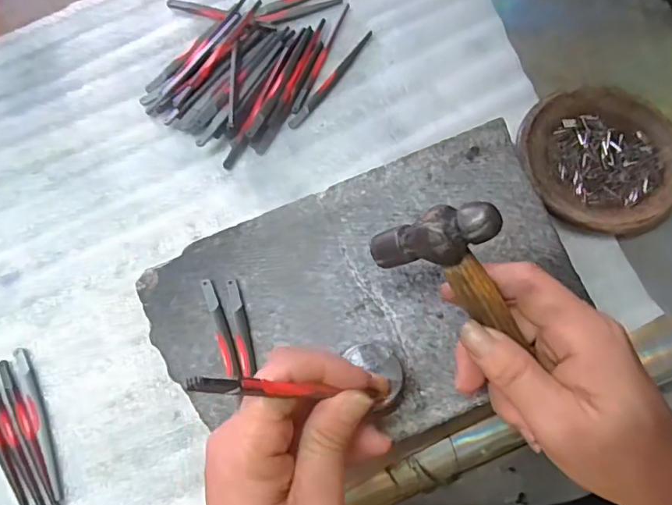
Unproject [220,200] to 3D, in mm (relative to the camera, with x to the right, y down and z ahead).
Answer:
(-87, -39, 365)

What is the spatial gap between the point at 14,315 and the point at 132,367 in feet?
0.32

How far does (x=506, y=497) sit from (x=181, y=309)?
268mm

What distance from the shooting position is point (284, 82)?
37.2 centimetres

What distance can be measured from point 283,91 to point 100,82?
0.505 ft

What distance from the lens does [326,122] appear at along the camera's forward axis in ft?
1.23

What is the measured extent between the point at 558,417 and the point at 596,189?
0.668 ft

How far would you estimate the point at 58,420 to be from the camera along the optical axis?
333mm

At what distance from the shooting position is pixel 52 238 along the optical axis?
362 millimetres

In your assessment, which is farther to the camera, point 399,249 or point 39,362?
point 39,362

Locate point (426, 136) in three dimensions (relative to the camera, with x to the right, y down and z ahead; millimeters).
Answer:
(68, -87, 366)

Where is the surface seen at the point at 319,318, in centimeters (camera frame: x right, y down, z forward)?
(-1.0, 3.8, 28.7)

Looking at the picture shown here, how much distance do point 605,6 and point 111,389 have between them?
0.49 meters

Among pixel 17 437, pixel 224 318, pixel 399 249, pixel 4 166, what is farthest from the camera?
pixel 4 166

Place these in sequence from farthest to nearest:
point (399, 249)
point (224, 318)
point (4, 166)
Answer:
point (4, 166)
point (224, 318)
point (399, 249)

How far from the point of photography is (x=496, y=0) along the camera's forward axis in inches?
15.68

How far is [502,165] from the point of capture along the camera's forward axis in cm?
30.3

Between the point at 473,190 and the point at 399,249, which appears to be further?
the point at 473,190

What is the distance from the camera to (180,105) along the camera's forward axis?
0.37 m

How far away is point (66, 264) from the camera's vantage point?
35.7cm

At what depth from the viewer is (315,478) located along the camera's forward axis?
0.683 feet

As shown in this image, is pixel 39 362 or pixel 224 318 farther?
pixel 39 362

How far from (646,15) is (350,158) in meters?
0.28
